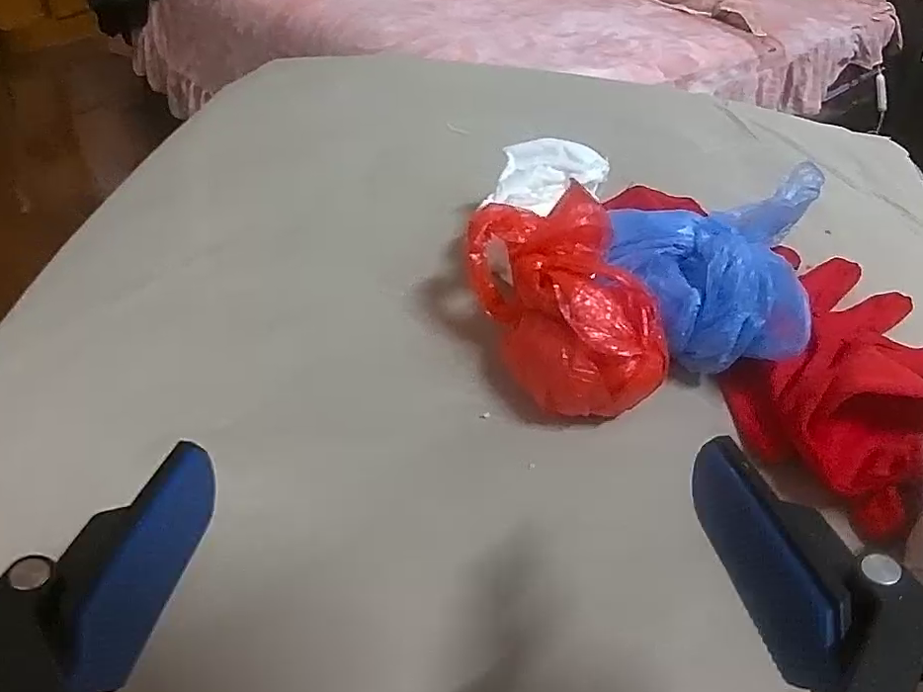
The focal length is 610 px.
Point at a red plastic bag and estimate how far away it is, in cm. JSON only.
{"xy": [577, 330], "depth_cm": 18.9}
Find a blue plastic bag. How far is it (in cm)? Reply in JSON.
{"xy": [725, 281], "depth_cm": 20.7}
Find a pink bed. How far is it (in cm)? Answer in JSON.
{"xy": [513, 4], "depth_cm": 85.8}
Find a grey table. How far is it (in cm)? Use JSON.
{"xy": [276, 291], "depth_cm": 25.6}
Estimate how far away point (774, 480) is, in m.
0.184
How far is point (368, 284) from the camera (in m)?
0.262
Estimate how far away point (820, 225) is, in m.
0.319
